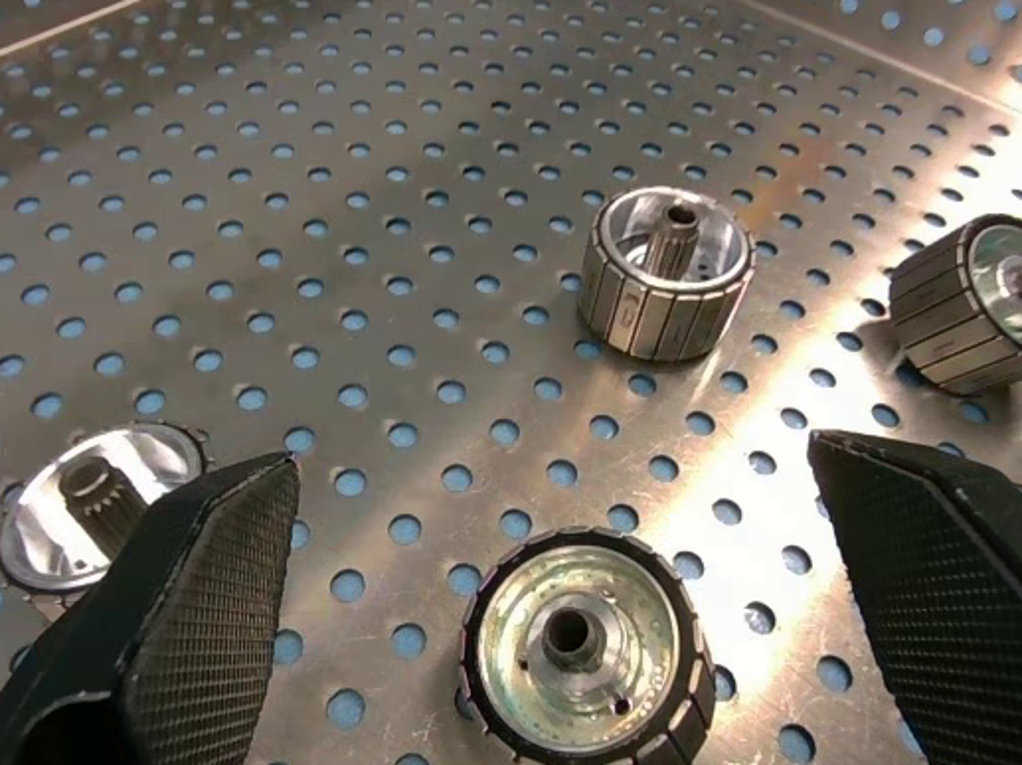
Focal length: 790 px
width of the ribbed silver roller at column 667, row 271 ... 4 cm
depth at the ribbed silver roller at column 667, row 271 ... 19 cm
